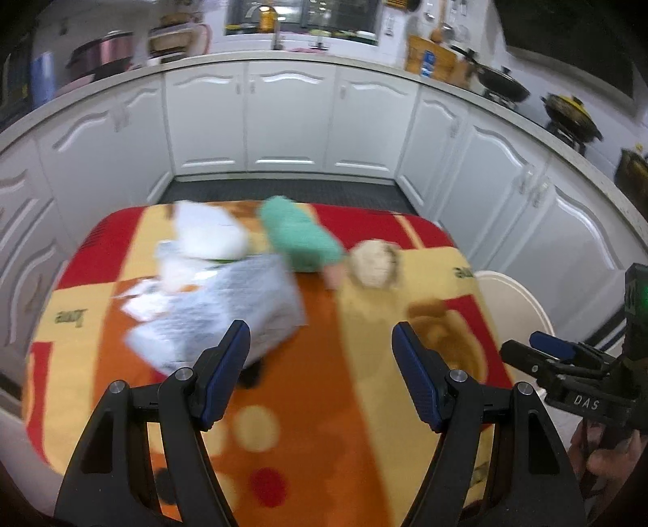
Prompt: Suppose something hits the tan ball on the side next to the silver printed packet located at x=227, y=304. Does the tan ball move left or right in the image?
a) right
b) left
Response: a

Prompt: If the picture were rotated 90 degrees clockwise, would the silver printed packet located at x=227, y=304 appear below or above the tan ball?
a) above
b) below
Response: a

